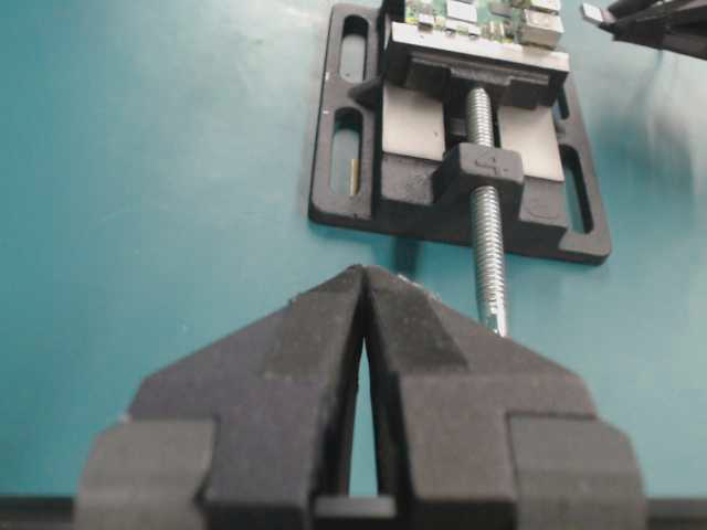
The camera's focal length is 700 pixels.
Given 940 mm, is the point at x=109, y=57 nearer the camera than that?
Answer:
yes
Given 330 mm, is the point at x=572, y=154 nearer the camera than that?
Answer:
no
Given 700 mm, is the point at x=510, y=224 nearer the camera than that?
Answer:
yes
